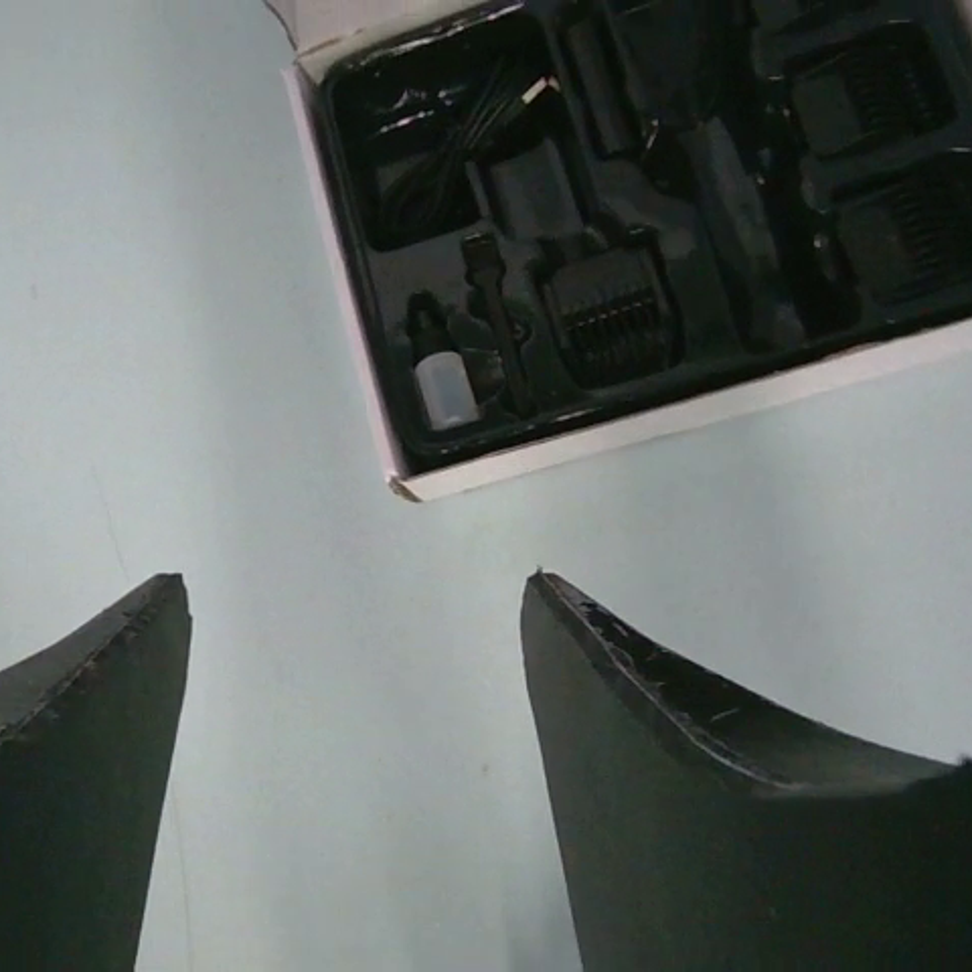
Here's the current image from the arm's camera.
Q1. What is the distance that the fingertips are from the comb attachment @ (606, 304)?
A1. 10.0 inches.

Q2. Distance the end effector must still advance to draw even with the white box @ (748, 391)?
A2. 6.6 inches.

Q3. Relative to the gripper, how far over to the left or right is the white box @ (748, 391)?
A3. Right by 6.1 inches.

